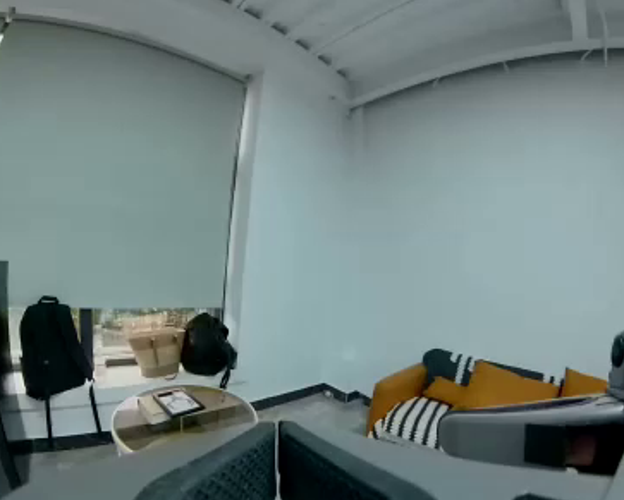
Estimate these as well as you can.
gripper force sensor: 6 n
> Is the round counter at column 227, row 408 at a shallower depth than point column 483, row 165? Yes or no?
Yes.
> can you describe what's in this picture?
it's a room with pale walls, a big window blind, bags by the window, a small round table and an orange sofa with cushions.
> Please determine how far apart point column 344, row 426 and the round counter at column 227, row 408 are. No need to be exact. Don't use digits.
One hundred six centimetres.
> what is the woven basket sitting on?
the window sill
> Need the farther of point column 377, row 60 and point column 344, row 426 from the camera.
Point column 377, row 60.
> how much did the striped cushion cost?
i can't tell its price from a photo.
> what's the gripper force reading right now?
the gripper force reads 6 n.
